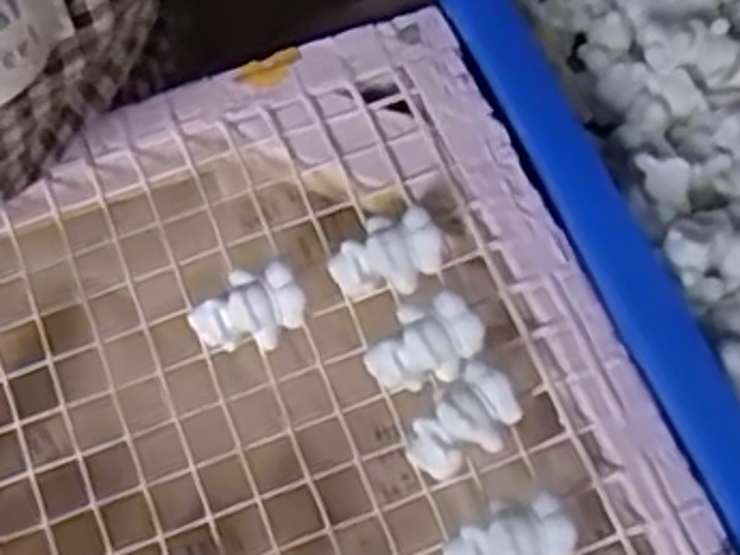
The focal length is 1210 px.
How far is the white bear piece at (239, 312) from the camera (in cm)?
38.5
